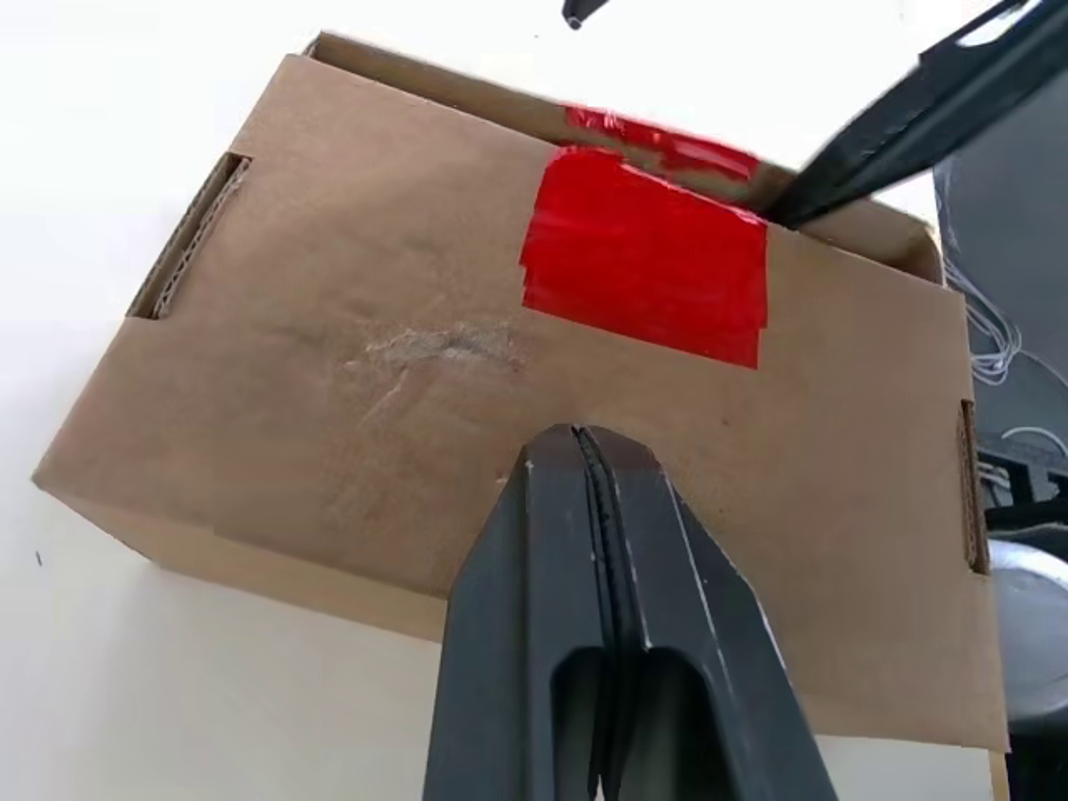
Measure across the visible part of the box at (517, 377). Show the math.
Real span: about 13.9 cm
Edges: (151, 274), (976, 507)
Span in the image = sqrt((976 - 151)^2 + (507 - 274)^2) = 857 px
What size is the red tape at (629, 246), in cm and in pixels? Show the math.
Real span: about 4.4 cm
Edges: (532, 220), (765, 284)
Span in the image = sqrt((765 - 532)^2 + (284 - 220)^2) = 242 px
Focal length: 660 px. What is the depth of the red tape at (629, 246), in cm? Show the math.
Depth = focal length * real span / span in the image = 660 * 4.4 / 242 = 12.0 cm
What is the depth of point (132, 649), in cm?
12.6
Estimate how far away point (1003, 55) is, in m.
0.110
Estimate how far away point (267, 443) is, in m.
0.090
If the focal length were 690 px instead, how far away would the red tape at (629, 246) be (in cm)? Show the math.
Depth = focal length * real span / span in the image = 690 * 4.4 / 242 = 12.5 cm
